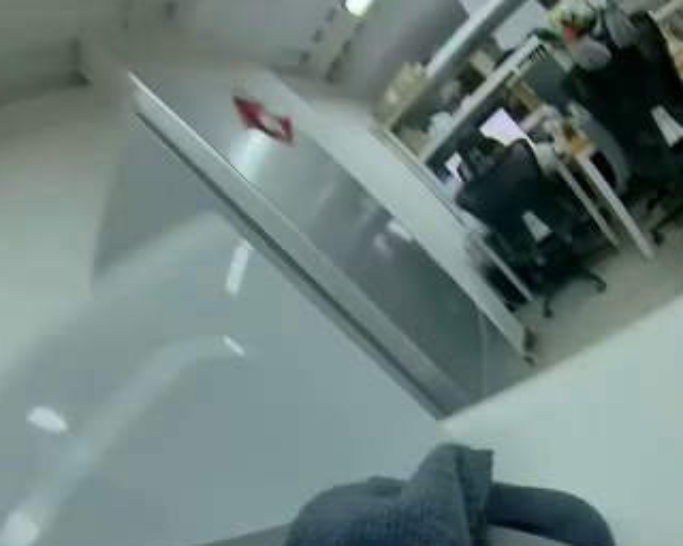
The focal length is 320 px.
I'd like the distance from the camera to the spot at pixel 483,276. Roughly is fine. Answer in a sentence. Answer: The range from the camera to the spot at pixel 483,276 is 2196 mm.
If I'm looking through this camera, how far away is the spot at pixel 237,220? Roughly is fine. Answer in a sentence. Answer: In this image, the depth of the spot at pixel 237,220 is roughly 542 mm.
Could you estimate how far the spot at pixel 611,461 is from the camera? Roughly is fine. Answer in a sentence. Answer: The distance from the camera to the spot at pixel 611,461 is 141 mm.
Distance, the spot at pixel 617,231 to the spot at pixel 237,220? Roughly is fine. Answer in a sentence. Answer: A string stretched from the spot at pixel 617,231 to the spot at pixel 237,220 would measure 2365 mm.
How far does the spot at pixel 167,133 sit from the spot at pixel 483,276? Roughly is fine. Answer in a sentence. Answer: Measured point to point, the spot at pixel 483,276 and the spot at pixel 167,133 are 2126 mm apart.
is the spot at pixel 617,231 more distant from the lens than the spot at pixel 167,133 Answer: Yes
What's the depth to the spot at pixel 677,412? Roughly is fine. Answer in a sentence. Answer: The camera's distance to the spot at pixel 677,412 comes out to 124 mm.
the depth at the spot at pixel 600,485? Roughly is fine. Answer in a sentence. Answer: The camera is separated from the spot at pixel 600,485 by 135 mm.
